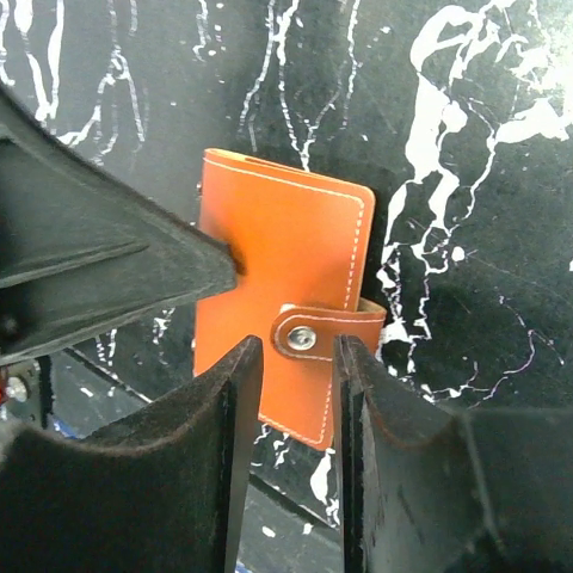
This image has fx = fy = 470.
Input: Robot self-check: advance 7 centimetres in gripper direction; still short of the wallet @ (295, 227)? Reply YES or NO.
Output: NO
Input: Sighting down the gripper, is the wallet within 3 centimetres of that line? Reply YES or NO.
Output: YES
